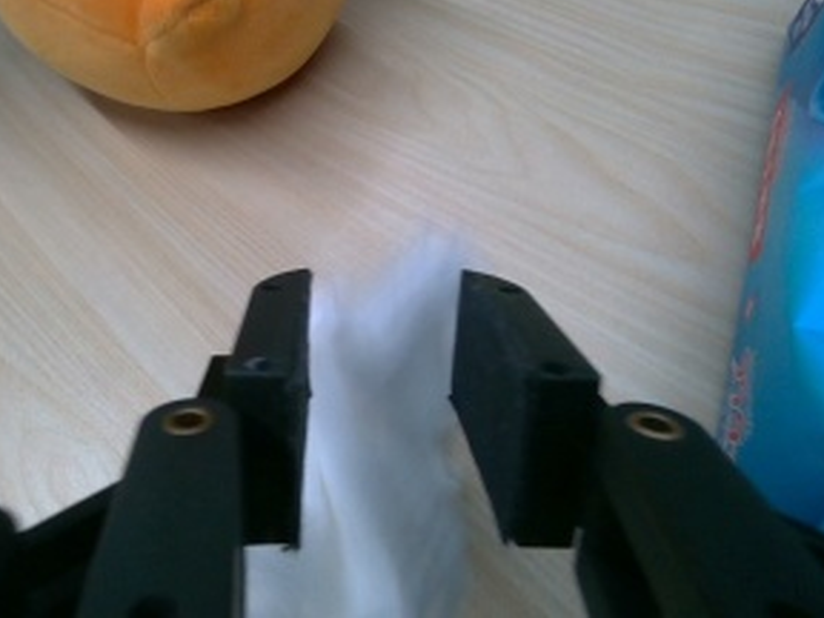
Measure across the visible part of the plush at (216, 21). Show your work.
Real size ≈ 11.5 cm
Edge pixels: (4, 21), (333, 21)
Size in the image = 333 - 4 = 329 px
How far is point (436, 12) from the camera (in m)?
0.26
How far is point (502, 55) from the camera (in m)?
0.23
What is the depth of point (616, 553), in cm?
6.3
